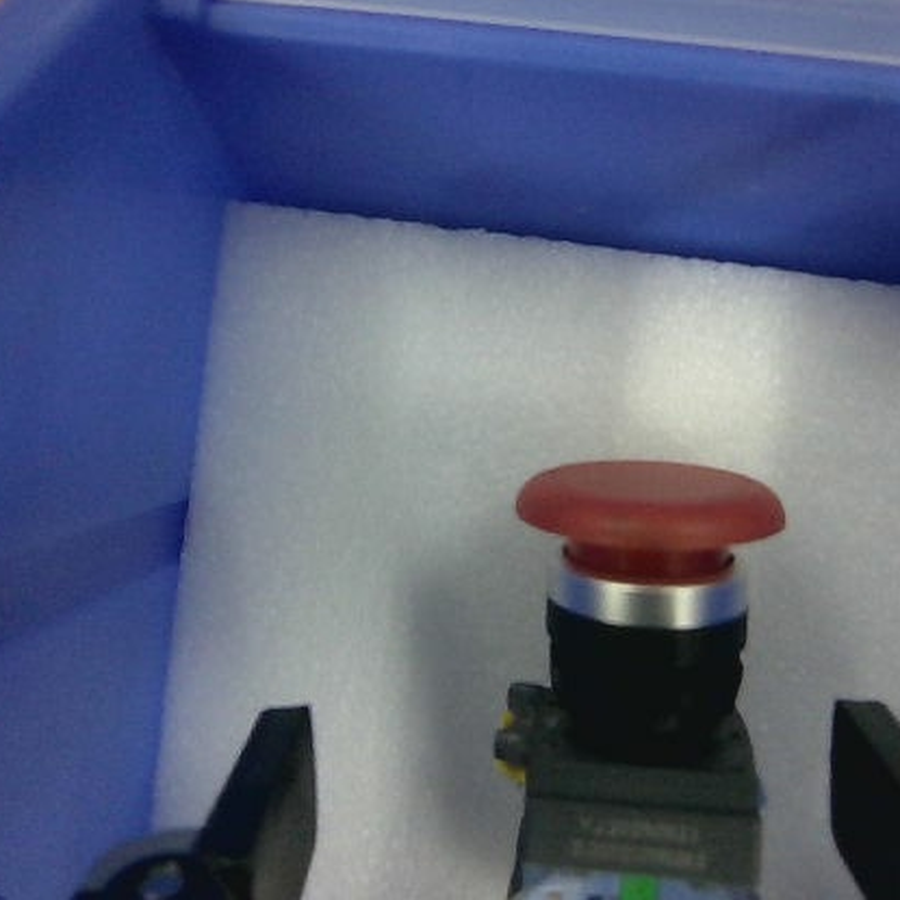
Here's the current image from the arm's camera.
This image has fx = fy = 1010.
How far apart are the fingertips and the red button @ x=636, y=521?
0.04 m.
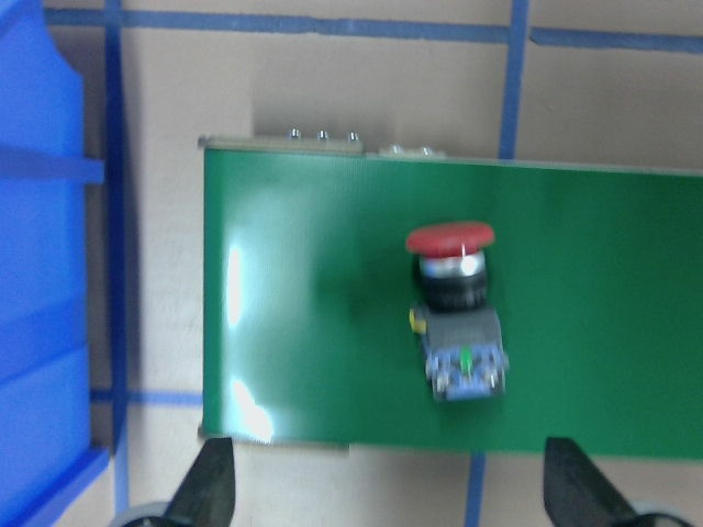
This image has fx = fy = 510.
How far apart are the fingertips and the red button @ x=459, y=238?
0.11 m.
